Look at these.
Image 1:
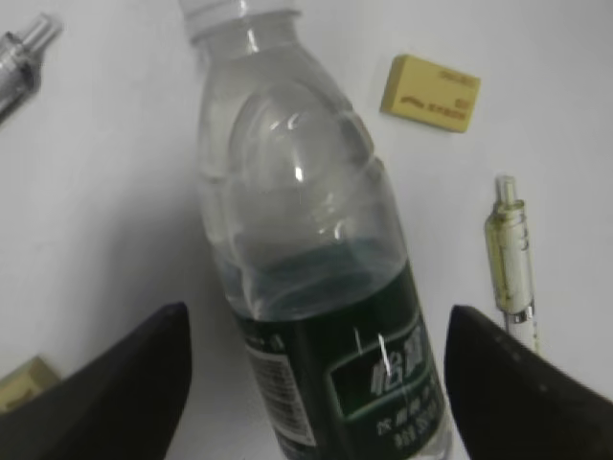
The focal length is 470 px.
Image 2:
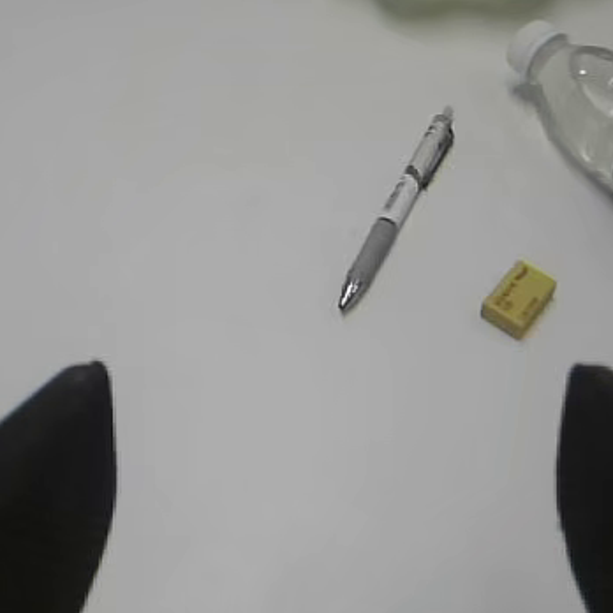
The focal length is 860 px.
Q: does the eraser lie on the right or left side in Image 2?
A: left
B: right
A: B
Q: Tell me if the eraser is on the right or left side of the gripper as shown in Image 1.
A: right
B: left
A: A
